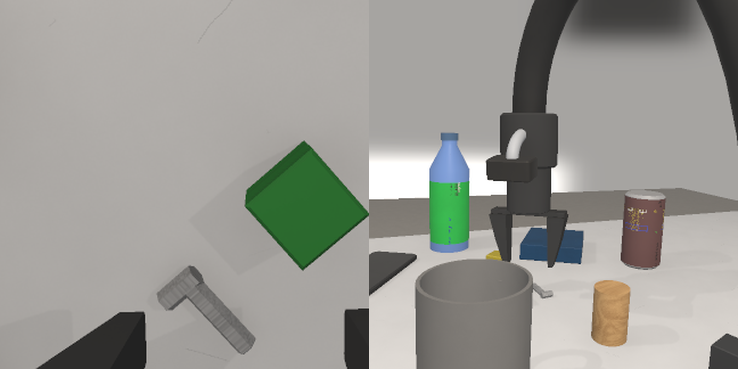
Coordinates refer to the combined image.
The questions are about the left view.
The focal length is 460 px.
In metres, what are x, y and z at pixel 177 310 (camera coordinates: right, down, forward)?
(-0.002, 0.047, 0.178)

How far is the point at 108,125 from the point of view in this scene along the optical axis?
0.17m

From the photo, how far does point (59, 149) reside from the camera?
173mm

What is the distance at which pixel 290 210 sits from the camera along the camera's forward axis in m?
0.14

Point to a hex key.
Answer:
[207, 305]

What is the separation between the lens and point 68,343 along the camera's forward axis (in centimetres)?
18.7

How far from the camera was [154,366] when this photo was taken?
0.18 meters

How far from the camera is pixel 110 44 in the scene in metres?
0.16

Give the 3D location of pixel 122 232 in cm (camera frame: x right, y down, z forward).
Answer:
(-2.2, 1.7, 17.5)

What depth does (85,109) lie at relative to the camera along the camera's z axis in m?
0.17

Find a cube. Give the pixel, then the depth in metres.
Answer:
(304, 206), 0.136 metres

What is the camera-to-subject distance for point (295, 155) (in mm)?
144
